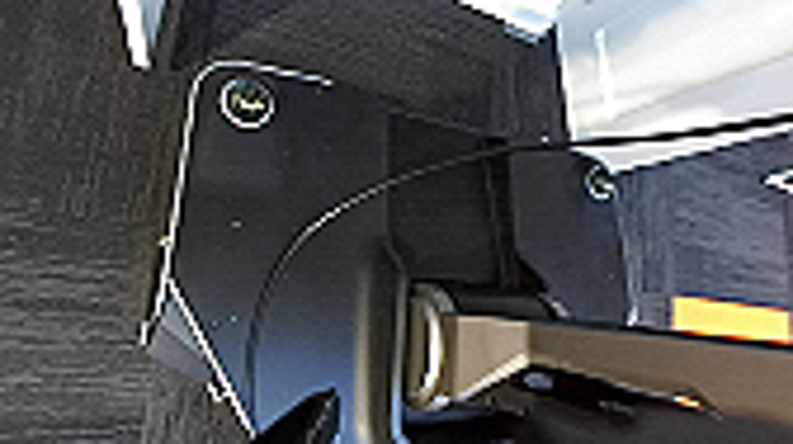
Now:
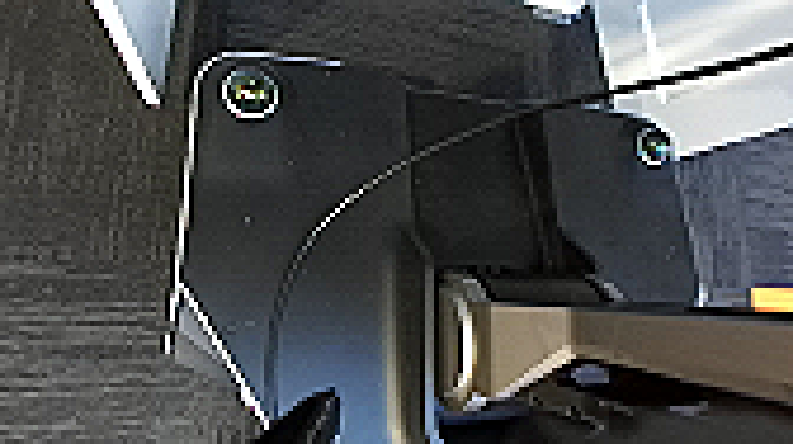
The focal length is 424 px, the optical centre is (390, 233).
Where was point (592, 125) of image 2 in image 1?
[550, 160]
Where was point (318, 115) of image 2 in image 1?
[308, 130]
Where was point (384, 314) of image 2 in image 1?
[358, 319]
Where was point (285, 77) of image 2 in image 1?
[281, 91]
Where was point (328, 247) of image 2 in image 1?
[309, 256]
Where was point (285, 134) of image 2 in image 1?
[277, 145]
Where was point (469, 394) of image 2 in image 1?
[433, 394]
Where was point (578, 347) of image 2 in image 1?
[532, 355]
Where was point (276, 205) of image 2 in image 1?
[264, 211]
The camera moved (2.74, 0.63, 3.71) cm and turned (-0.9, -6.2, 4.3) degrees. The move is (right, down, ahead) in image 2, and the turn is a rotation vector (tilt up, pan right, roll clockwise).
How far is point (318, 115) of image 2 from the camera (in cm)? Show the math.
Match in image 1: (308, 130)
Lens distortion: small
Without the rotation = (308, 130) rotated by (0.9, 6.2, -4.3) degrees = (347, 129)
Shift in x = 347 - 318 = 29 px
Pixels from centre = 347 - 390 = -43 px
Depth = (focal length * move right - pixels from centre * move ahead) / shift = (424 * 2.74 - (-43) * 3.71) / 29 = (1161.76 - (-159.53)) / 29 = 1321.29 / 29 = 45.6 cm
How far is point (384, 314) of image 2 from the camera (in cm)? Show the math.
Match in image 1: (358, 319)
Lens distortion: small
Without the rotation = (358, 319) rotated by (0.9, 6.2, -4.3) degrees = (410, 312)
Shift in x = 410 - 384 = 26 px
Pixels from centre = 410 - 390 = 20 px
Depth = (focal length * move right - pixels from centre * move ahead) / shift = (424 * 2.74 - 20 * 3.71) / 26 = (1161.76 - 74.2) / 26 = 1087.56 / 26 = 41.8 cm
